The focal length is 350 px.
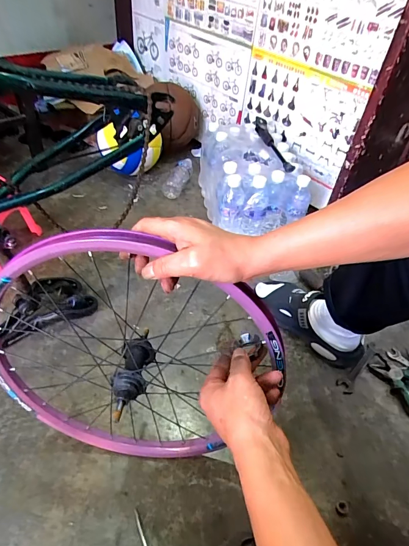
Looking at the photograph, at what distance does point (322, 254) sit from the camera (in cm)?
34.9

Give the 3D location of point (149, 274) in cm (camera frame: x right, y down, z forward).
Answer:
(-5.8, 0.2, 37.8)

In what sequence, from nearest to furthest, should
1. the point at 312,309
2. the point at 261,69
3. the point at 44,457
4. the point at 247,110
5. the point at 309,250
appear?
the point at 309,250
the point at 44,457
the point at 312,309
the point at 261,69
the point at 247,110

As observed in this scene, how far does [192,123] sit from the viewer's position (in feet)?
4.128

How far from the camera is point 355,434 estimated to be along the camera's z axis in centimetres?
66.7

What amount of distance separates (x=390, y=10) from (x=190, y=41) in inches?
25.21

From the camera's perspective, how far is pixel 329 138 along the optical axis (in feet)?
3.325

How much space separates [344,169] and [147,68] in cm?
95.6

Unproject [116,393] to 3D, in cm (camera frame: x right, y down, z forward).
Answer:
(-11.2, 15.3, 45.1)

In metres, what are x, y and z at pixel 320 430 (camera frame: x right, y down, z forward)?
(0.217, 0.296, 0.664)

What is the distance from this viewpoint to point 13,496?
0.551 m

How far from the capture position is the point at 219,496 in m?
0.572

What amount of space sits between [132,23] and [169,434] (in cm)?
143.6

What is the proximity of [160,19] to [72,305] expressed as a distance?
1063mm

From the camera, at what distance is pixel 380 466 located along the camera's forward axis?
24.73 inches

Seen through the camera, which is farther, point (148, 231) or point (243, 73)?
point (243, 73)

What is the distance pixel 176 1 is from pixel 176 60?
0.598 feet

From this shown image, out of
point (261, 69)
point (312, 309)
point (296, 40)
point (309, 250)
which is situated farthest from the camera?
point (261, 69)

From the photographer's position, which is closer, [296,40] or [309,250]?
[309,250]

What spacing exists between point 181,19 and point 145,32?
0.708ft

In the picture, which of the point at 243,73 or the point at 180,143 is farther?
the point at 180,143

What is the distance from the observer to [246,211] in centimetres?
90.3

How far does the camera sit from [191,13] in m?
1.128
